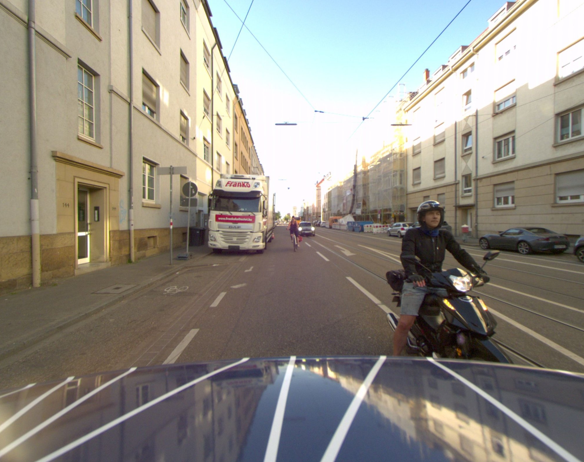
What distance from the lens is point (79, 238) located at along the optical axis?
7557 millimetres

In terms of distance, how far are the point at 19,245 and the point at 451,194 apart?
26349mm

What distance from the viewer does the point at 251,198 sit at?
1154 centimetres

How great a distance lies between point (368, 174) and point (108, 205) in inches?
1650

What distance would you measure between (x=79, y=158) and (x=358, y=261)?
945 centimetres

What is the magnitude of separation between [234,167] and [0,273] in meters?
25.4

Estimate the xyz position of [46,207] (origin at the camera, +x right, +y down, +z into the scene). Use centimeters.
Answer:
(-550, -52, 596)

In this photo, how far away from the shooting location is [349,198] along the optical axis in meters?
50.0

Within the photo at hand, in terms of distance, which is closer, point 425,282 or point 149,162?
point 425,282

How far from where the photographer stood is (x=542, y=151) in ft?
48.7

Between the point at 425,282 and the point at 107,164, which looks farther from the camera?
the point at 107,164

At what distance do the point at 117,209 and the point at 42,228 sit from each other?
2.72 metres

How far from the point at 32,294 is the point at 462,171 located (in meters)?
25.8

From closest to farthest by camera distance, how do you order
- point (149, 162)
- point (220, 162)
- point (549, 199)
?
point (149, 162)
point (549, 199)
point (220, 162)

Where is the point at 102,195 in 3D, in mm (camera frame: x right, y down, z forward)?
(-5574, -1039, 7816)

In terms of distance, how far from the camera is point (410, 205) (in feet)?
99.4

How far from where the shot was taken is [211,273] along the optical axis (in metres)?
8.56

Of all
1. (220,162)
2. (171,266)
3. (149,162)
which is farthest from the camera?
(220,162)

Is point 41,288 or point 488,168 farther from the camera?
point 488,168

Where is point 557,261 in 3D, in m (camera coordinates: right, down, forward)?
(10.74, 1.24, 10.72)

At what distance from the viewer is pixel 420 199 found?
28186 mm

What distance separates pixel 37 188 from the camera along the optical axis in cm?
574

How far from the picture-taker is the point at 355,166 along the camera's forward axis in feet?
146
